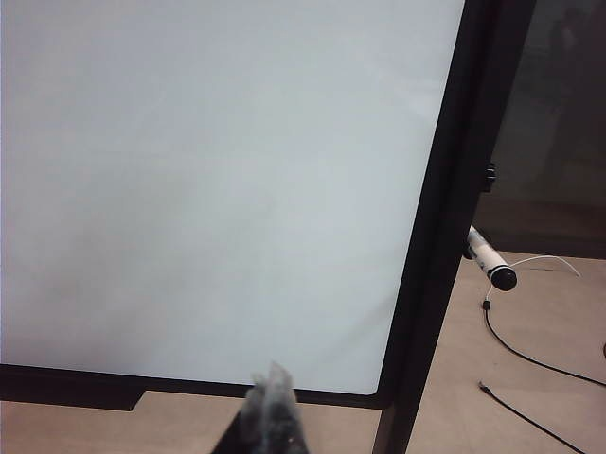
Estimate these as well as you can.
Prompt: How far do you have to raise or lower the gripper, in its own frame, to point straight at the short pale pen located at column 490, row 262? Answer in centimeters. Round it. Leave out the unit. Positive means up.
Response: -8

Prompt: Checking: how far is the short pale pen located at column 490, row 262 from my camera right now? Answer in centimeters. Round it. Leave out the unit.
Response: 28

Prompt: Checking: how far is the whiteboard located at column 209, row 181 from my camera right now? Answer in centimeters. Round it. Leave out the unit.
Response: 31

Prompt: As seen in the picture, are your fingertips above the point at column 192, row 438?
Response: yes

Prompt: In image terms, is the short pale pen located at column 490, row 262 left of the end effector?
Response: no

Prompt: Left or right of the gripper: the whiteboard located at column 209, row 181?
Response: left

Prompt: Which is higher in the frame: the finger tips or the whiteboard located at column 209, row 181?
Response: the whiteboard located at column 209, row 181

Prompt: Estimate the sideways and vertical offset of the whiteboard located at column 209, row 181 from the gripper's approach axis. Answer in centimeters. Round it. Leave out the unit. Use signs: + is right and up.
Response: -7, -5

